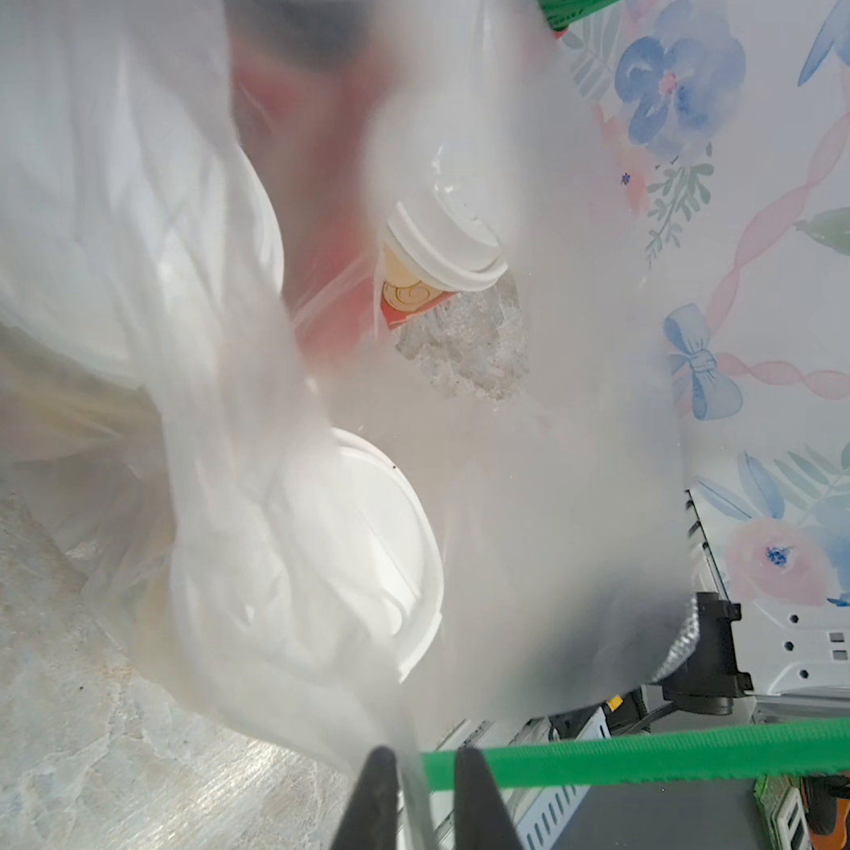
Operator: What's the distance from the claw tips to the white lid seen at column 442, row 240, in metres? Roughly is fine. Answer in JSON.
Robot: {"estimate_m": 0.20}
